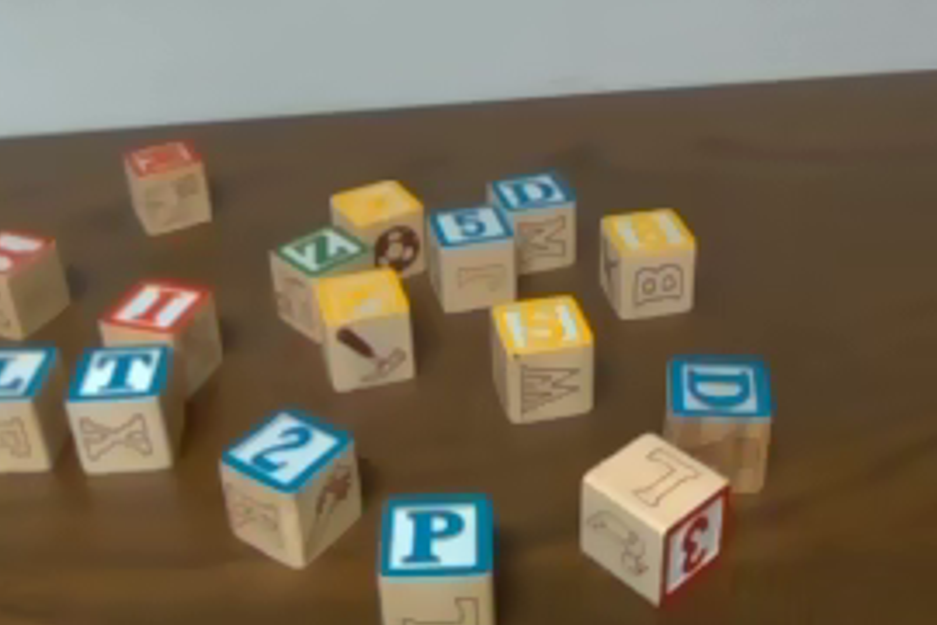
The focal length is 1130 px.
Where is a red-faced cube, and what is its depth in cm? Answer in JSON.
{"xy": [657, 494], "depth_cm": 30.9}
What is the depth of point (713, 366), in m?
0.358
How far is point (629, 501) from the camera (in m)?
0.307
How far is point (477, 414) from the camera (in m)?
0.391
